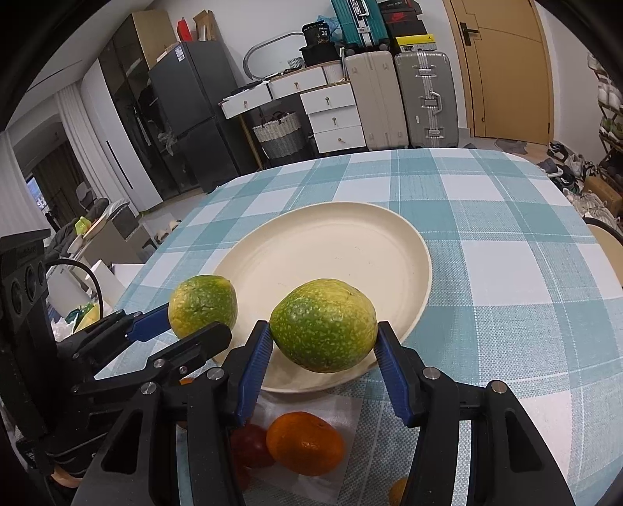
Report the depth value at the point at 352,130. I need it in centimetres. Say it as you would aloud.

one hundred forty-eight centimetres

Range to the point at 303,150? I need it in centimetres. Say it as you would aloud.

one hundred seventy-six centimetres

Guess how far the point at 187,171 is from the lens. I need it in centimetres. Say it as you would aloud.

two hundred eleven centimetres

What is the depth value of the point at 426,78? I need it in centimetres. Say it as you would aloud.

one hundred two centimetres

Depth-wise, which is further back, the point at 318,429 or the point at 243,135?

the point at 243,135

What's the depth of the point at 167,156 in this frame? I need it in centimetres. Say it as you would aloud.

one hundred ninety-nine centimetres

